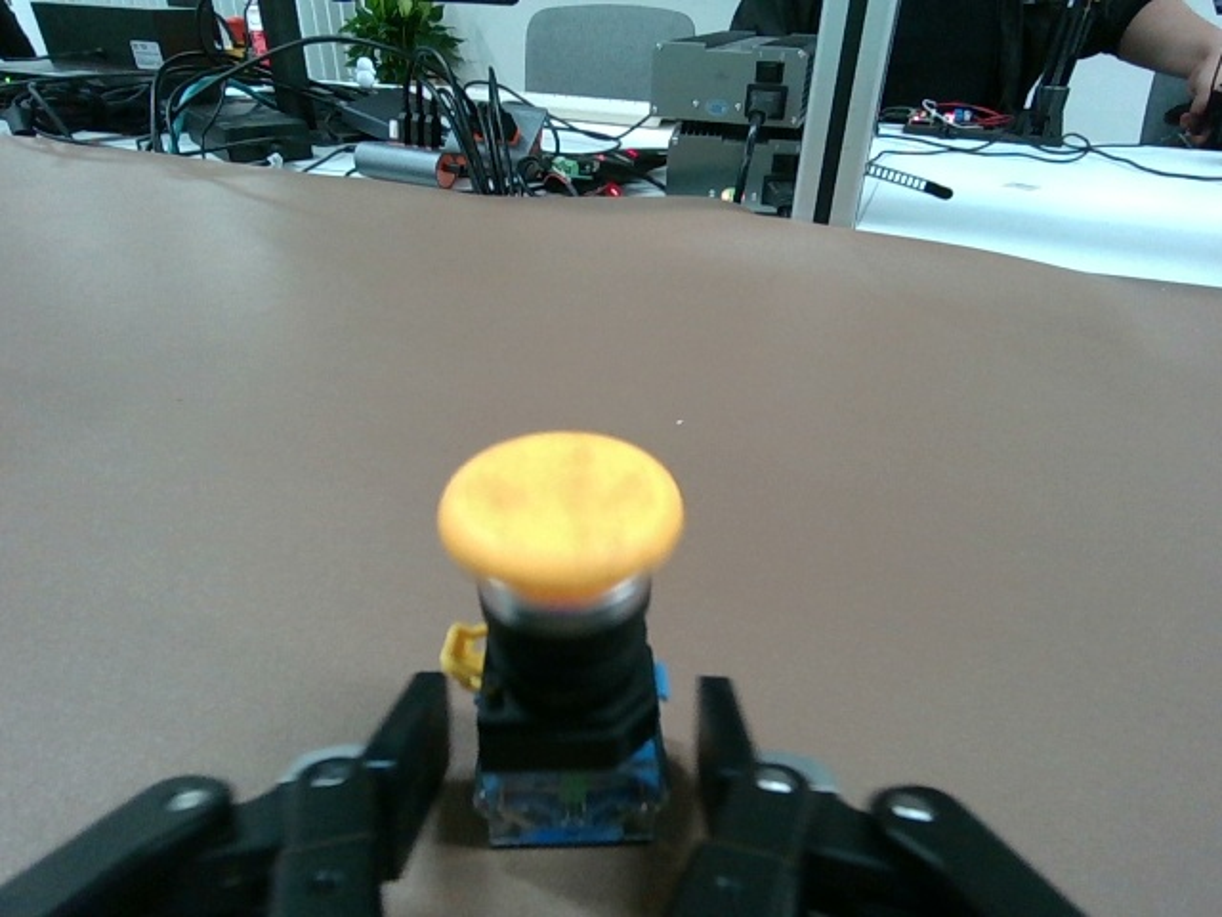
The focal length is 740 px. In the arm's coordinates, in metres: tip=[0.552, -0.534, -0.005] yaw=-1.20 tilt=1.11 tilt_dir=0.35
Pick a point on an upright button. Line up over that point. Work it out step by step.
Upright button: pixel (566, 631)
Going straight down, the gripper lands at: (570, 746)
Gap right in the picture ≈ 0.001 m
Gap up in the picture ≈ -0.027 m, ignoring height (the point only appears above the landing spot because of the viewpoint)
Picture right, in the arm's axes = (cos(yaw), sin(yaw)) = (cos(-1.20), sin(-1.20)) = (0.362, -0.932)
Picture up, in the arm's axes = (-sin(yaw), cos(yaw)) = (0.932, 0.362)
Move = gap right * picture right + gap up * picture up = 0.001 * (0.362, -0.932) + (-0.027) * (0.932, 0.362) = (-0.025, -0.011) m
Target = tip + move = (0.552, -0.534) + (-0.025, -0.011) = (0.527, -0.545) m
Distance to move = sqrt((-0.025)^2 + (-0.011)^2) = 0.027 m
Lined up before moving (within 0.02 m)? 0.027 >= 0.02, so no
